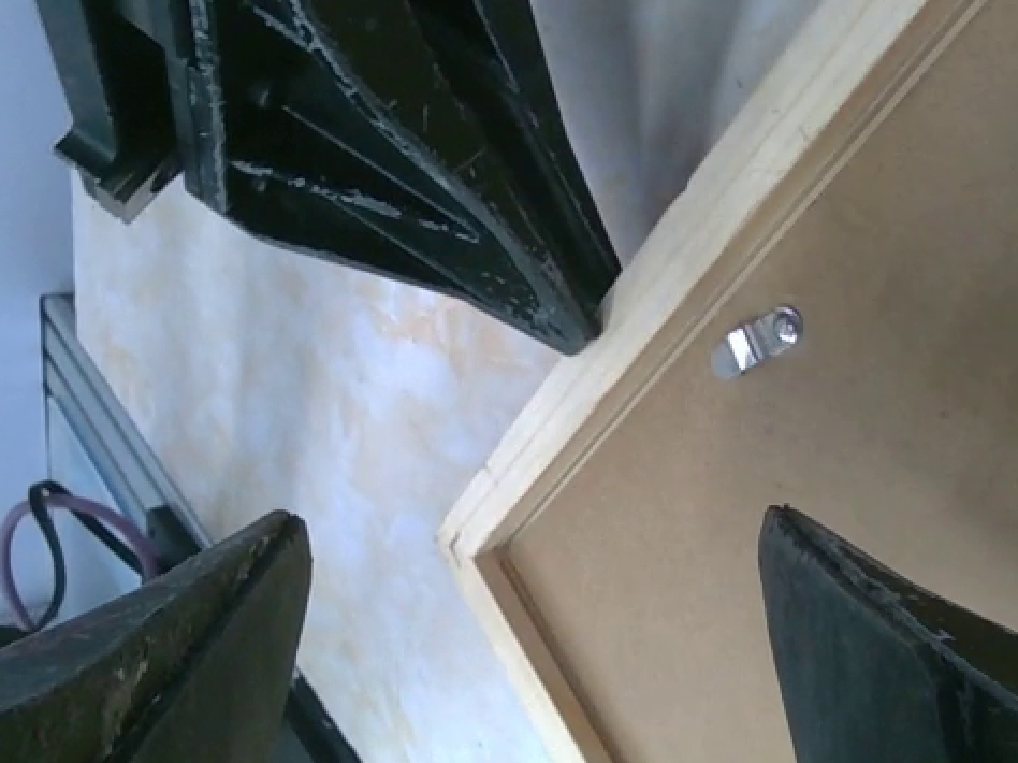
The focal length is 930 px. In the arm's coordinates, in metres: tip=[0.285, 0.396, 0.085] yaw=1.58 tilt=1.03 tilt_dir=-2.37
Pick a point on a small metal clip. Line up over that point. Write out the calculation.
Small metal clip: pixel (763, 338)
Spot straight below the gripper: (758, 463)
Error right in the picture ≈ 0.000 m
Error up in the picture ≈ 0.026 m
Picture right, in the arm's axes = (cos(yaw), sin(yaw)) = (cos(1.58), sin(1.58)) = (-0.009, 1.000)
Picture up, in the arm's axes = (-sin(yaw), cos(yaw)) = (-1.000, -0.009)
Move = error right · picture right + error up · picture up = 0.000 · (-0.009, 1.000) + 0.026 · (-1.000, -0.009) = (-0.026, 0.000) m
Target = tip + move = (0.285, 0.396) + (-0.026, 0.000) = (0.259, 0.396) m
Length of the move = √((-0.026)² + 0.000²) = 0.026 m
Lined up before the move (within 0.02 m)? 0.026 ≥ 0.02, so no
